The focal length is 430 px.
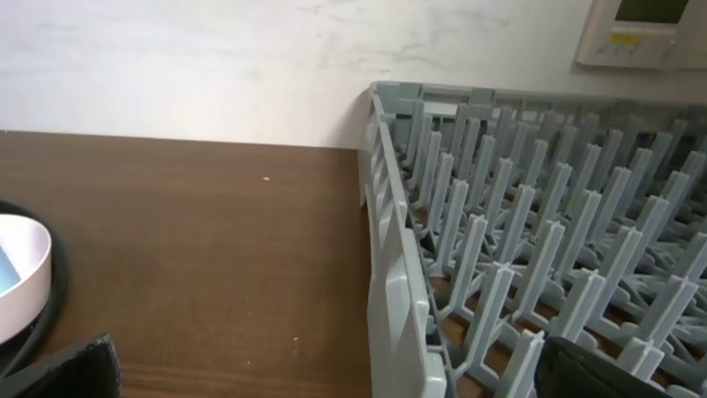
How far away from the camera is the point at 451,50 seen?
1.847 feet

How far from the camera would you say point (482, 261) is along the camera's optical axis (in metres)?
0.411

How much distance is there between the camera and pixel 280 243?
41.5cm

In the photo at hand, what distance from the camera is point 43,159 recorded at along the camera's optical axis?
51.6cm

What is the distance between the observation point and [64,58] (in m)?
0.537

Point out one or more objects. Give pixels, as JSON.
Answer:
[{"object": "rack wall", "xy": [399, 266]}]

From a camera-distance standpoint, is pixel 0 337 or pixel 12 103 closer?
pixel 0 337

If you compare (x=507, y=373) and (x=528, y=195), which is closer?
(x=507, y=373)

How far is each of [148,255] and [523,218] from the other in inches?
13.06

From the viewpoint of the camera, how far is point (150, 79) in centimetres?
55.8

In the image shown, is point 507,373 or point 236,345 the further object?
point 236,345

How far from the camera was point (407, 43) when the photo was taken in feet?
1.822

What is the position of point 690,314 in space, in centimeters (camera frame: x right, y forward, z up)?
(27.7, 37.6, -9.5)

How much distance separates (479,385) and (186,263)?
10.05 inches

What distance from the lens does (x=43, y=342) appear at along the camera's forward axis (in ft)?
0.941

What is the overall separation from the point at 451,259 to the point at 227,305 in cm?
19.2

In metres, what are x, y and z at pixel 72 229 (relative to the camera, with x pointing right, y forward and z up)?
(-0.274, 0.401, -0.029)

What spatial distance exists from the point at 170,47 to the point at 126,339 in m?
0.389
